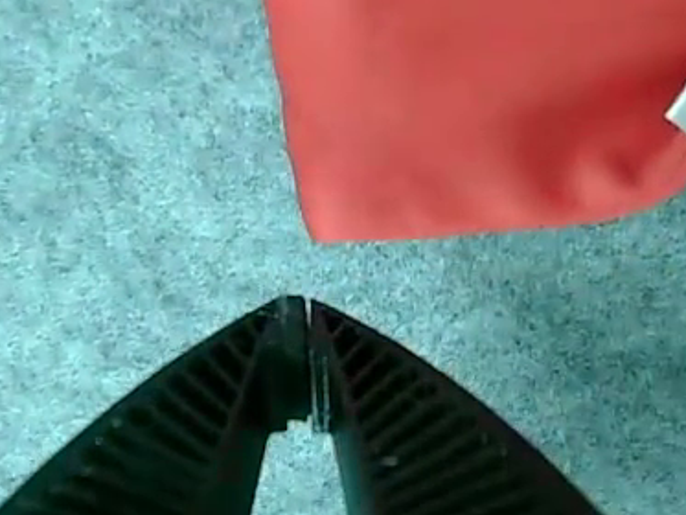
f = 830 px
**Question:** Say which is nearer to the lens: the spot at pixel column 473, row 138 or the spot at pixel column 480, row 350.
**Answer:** The spot at pixel column 473, row 138

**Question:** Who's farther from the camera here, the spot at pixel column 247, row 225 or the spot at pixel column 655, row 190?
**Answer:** The spot at pixel column 247, row 225

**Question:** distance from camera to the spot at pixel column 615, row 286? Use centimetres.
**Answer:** 19.3 centimeters

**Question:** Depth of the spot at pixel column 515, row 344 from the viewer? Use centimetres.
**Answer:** 20.0 centimeters

